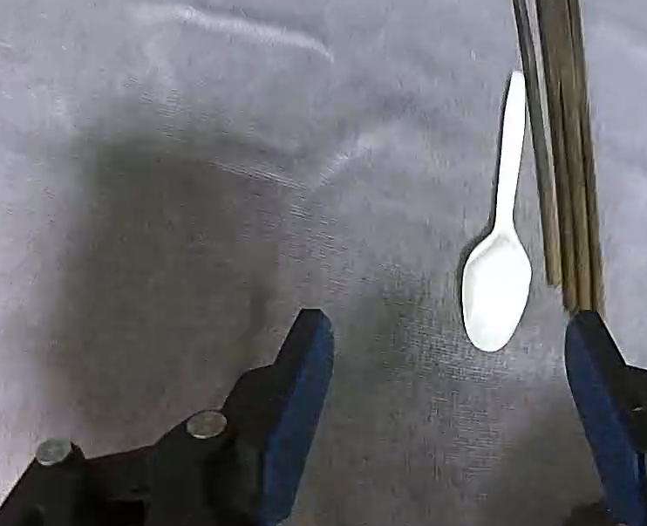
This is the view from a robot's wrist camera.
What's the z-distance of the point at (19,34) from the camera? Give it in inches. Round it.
That's 7 in.

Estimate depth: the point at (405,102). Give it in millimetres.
215 mm.

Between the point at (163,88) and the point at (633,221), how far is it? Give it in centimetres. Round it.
Looks like 22 cm.

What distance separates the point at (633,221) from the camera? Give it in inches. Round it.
Around 9 in.

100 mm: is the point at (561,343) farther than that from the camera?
yes

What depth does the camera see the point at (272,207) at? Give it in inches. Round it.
Somewhere near 7 in.

